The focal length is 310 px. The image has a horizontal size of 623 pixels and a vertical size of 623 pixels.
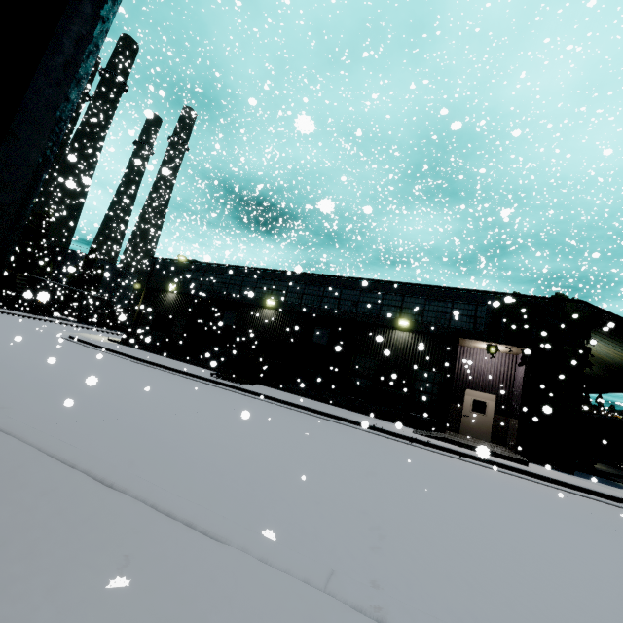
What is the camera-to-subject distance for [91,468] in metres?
3.64

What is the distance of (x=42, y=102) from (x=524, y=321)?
61.3 feet

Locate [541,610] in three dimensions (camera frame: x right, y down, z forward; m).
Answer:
(2.62, 3.41, 3.54)

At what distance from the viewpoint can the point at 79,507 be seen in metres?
2.92

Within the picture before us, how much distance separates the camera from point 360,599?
257cm

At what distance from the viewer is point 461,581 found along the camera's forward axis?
12.2 feet

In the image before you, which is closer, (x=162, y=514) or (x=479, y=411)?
(x=162, y=514)

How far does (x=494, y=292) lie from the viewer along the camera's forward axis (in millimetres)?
16422

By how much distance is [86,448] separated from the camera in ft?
16.1

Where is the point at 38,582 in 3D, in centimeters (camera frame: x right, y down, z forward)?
(-179, 178, 204)

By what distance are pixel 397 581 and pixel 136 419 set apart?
6223 millimetres

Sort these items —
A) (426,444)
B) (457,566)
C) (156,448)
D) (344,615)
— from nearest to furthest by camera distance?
(344,615)
(457,566)
(156,448)
(426,444)

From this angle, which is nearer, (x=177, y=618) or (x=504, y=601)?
(x=177, y=618)

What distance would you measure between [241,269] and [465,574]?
2173 cm

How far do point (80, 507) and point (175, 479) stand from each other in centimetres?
180

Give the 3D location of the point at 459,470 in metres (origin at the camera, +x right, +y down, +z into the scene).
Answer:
(4.81, 5.15, 10.09)

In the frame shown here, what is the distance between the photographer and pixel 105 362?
1520cm

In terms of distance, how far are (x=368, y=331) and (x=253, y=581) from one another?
1653 cm

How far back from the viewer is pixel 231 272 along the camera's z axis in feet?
24.1

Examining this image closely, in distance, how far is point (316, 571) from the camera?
2.77 metres

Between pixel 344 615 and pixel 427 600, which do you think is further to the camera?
pixel 427 600

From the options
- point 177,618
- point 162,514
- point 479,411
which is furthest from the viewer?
point 479,411

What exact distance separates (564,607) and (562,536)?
3.27 metres
